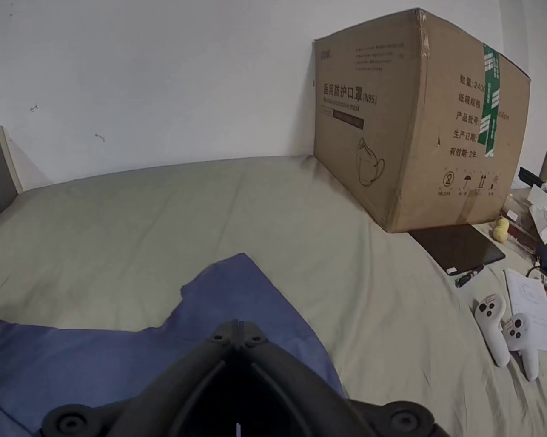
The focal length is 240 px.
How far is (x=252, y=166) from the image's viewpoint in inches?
34.98

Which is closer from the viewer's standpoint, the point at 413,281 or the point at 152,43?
the point at 413,281

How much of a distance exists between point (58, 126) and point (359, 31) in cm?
121.1

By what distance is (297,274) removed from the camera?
0.417m

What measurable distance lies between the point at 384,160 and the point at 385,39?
288mm

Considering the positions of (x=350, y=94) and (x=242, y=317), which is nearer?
(x=242, y=317)

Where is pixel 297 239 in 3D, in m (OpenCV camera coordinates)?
(0.050, 0.044, 0.505)

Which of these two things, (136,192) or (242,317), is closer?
(242,317)

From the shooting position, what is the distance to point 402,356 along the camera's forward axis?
27.9cm

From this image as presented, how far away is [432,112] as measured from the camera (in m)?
0.400

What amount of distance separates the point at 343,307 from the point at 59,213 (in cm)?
84.8

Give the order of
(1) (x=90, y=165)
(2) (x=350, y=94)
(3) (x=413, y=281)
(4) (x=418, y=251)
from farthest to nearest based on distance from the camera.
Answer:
1. (1) (x=90, y=165)
2. (2) (x=350, y=94)
3. (4) (x=418, y=251)
4. (3) (x=413, y=281)

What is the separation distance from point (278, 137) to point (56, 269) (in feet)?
2.969

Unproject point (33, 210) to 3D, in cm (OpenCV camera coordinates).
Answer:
(-88.7, -3.5, 59.6)

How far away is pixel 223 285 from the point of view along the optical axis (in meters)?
0.385

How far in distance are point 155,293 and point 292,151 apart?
83.6 centimetres

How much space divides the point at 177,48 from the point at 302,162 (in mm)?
663

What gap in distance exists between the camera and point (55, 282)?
33.9cm

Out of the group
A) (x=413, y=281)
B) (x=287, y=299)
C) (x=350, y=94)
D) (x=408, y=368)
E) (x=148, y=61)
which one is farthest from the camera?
(x=148, y=61)

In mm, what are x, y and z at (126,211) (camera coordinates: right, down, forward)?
(-405, -22, 589)

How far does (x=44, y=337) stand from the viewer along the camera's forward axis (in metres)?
0.235

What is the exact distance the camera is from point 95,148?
32.77 inches

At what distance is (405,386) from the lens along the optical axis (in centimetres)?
23.8
